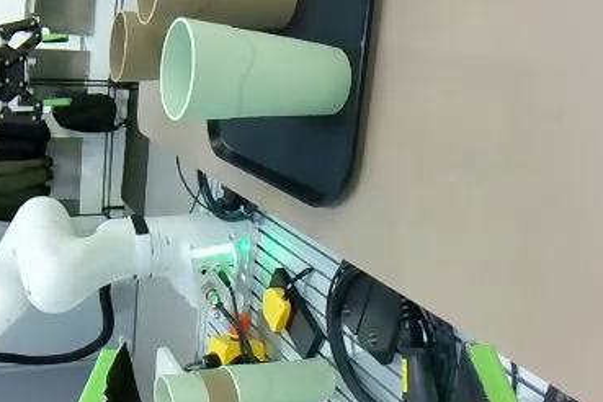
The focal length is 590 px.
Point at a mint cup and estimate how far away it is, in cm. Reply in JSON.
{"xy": [255, 72], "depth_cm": 47.8}
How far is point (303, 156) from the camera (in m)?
0.613
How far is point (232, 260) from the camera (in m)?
1.052
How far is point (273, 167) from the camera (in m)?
0.671
